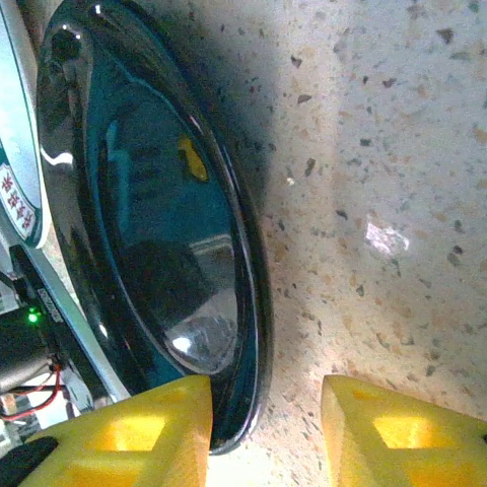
The depth of the glossy black plate at pixel (137, 203) relative to the red seal at pixel (14, 193), from the camera's perspective: closer.
The vertical direction in the image that takes the gripper toward the glossy black plate at pixel (137, 203) is up.
Left/right direction to push the red seal at pixel (14, 193) to the glossy black plate at pixel (137, 203): right.
